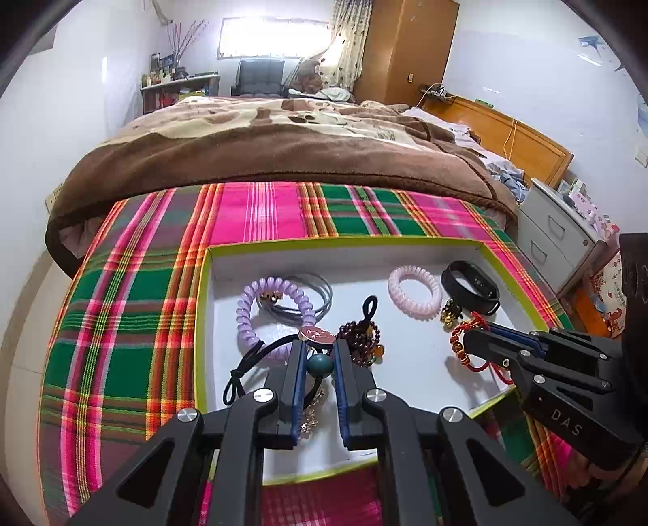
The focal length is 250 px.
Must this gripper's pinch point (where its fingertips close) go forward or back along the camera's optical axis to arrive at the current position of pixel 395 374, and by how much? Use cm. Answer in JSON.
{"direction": "forward", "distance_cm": 2.3}

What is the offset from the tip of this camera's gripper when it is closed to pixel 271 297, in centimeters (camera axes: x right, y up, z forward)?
(-3.4, 2.5, 4.0)

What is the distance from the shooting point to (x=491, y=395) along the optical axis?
14.5cm

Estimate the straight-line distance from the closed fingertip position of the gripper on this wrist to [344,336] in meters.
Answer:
0.02

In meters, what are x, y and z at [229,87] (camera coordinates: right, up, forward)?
(-0.958, 2.034, 1.856)

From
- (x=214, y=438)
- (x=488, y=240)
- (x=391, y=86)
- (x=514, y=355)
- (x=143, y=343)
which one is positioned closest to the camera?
(x=214, y=438)

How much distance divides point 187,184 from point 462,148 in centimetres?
130.2

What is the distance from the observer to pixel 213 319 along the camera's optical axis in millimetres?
161

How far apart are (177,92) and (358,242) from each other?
2635 millimetres

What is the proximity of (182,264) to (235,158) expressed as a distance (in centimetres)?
45.5

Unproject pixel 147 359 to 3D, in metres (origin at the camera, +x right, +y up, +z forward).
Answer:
(-0.116, -0.051, 0.131)

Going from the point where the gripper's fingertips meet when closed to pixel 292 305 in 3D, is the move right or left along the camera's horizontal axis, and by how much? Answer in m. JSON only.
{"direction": "left", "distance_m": 0.021}

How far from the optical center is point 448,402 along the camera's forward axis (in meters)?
0.14

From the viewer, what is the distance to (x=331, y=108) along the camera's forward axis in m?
1.08

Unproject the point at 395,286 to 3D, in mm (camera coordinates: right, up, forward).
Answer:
(61, -3, 199)

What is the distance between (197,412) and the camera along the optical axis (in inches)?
2.62

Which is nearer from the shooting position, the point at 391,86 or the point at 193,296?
the point at 193,296

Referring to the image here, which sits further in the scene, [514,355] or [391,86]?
[391,86]

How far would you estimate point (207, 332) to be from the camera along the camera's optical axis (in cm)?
14.1

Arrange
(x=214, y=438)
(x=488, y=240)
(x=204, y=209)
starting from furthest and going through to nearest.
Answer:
(x=488, y=240) → (x=204, y=209) → (x=214, y=438)

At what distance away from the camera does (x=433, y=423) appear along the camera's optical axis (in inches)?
2.61

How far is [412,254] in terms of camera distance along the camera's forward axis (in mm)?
220

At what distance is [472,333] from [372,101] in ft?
5.53

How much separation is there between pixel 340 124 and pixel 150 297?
99.8cm

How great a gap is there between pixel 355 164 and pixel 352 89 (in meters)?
2.33

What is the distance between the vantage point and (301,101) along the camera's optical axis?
108.4 cm
